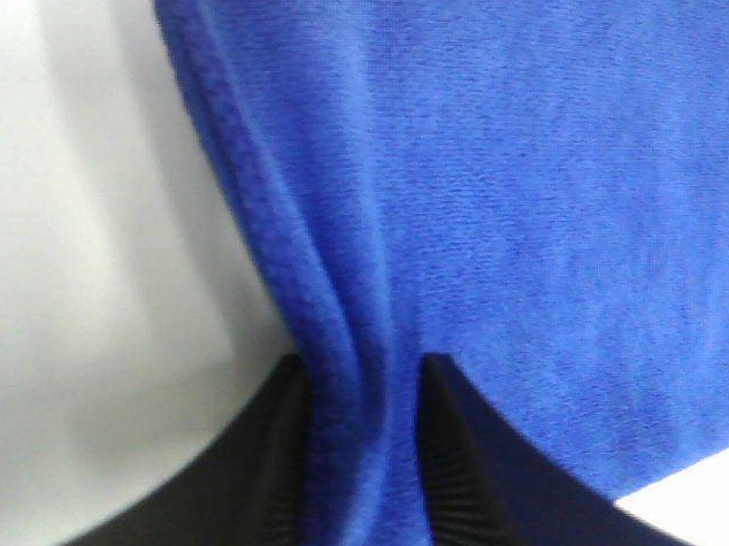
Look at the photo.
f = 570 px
### How far is the surface at (515, 222) from where the picture was taken?
5.7 in

### Next: the surface at (51, 84) or the surface at (598, 260), which is closer to the camera?
The surface at (51, 84)

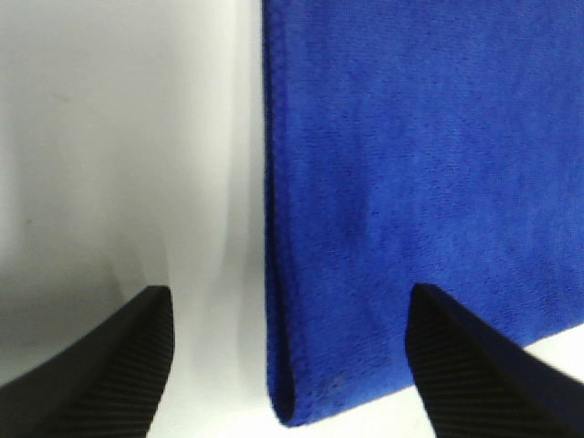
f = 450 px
### How far is the surface at (489, 57) from where the picture was taken?
7.0 in

### Next: the surface at (298, 117) or the surface at (530, 121), which is closer to the camera?
The surface at (298, 117)

